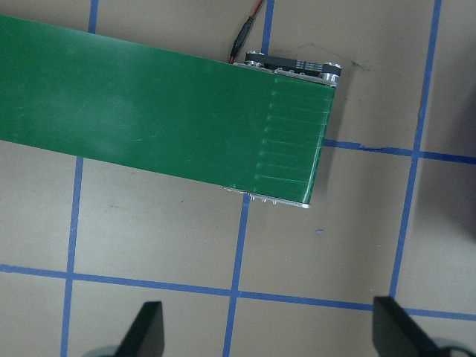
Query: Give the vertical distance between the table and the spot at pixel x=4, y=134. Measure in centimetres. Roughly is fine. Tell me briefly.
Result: Its height is 7cm.
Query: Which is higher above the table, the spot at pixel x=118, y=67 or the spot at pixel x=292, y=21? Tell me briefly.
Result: It's the spot at pixel x=118, y=67.
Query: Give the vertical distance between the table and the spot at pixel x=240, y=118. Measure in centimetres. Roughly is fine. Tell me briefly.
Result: Its height is 7cm.
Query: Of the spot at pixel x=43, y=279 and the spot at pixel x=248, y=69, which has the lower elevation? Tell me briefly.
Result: It's the spot at pixel x=43, y=279.
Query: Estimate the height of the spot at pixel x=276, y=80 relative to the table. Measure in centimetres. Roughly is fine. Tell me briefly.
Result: It's 7cm up.
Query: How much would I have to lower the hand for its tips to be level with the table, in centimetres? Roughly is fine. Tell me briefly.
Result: The drop is 35cm.
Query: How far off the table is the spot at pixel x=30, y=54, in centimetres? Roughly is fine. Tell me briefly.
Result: It's 7cm up.
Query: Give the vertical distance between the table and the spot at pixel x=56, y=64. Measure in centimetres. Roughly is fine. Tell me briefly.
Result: Its height is 7cm.
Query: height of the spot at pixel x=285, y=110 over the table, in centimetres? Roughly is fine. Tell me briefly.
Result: Its height is 7cm.
